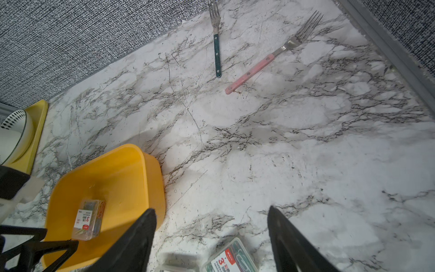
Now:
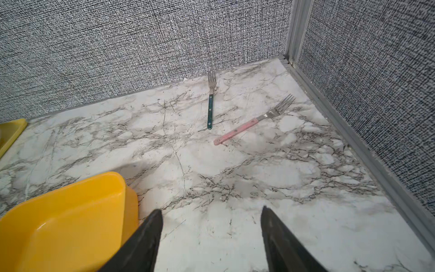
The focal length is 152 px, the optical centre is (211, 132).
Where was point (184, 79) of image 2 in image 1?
[182, 21]
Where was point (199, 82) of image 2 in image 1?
[200, 21]
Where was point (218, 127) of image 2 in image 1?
[228, 73]
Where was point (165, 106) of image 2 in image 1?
[167, 60]
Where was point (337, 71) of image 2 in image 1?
out of view
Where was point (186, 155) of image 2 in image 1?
[198, 109]
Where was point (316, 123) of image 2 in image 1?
[350, 45]
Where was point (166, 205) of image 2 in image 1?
[187, 159]
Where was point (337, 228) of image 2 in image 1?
[366, 161]
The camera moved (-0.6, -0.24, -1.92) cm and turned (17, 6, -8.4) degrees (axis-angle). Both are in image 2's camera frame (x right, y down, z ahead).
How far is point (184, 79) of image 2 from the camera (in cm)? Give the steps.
Same point in image 1: (182, 21)
Lens distortion: small, but non-square pixels can throw off triangulation
Depth ≈ 55.1 cm
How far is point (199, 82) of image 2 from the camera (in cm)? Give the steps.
Same point in image 1: (200, 21)
Lens distortion: small, but non-square pixels can throw off triangulation
Depth ≈ 51.8 cm
